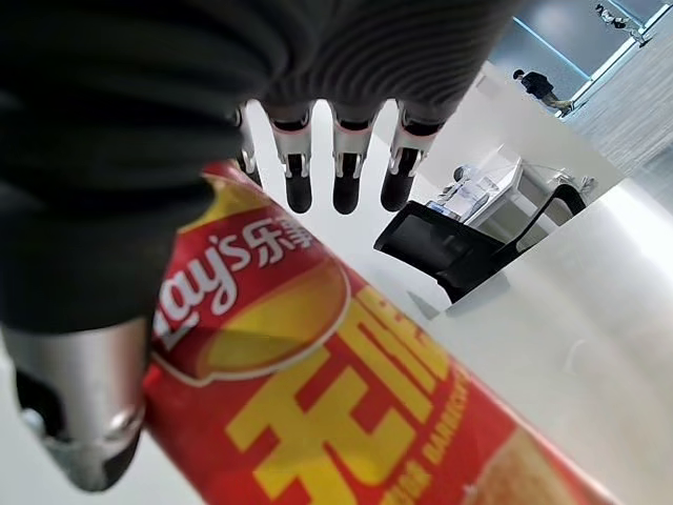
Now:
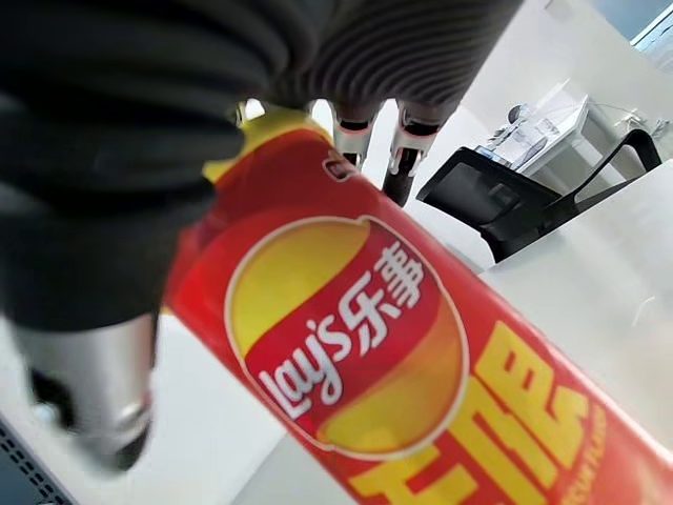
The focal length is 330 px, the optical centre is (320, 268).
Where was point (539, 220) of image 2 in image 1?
[489, 266]
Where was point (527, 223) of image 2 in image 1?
[478, 270]
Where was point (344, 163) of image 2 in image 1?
moved
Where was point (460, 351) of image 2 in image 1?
moved
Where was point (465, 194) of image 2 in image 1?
[419, 243]
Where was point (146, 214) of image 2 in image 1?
on the gripper
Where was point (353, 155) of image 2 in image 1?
on the gripper
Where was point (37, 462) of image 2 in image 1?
out of view
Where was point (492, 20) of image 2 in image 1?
on the gripper
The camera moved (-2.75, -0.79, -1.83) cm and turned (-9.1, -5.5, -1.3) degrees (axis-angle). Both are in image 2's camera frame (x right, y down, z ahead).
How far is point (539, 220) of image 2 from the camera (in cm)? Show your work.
Match in image 1: (489, 266)
Lens distortion: small
With the camera's turn undone = (489, 266) rotated by (9.1, 5.5, 1.3) degrees = (534, 216)
Disparity in x = 534 - 539 = -5 px, too small to triangulate
Estimated depth: about 108.8 cm
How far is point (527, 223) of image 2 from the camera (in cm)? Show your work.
Match in image 1: (478, 270)
Lens distortion: small
With the camera's turn undone = (478, 270) rotated by (9.1, 5.5, 1.3) degrees = (522, 220)
Disparity in x = 522 - 527 = -5 px, too small to triangulate
Estimated depth: about 113.9 cm
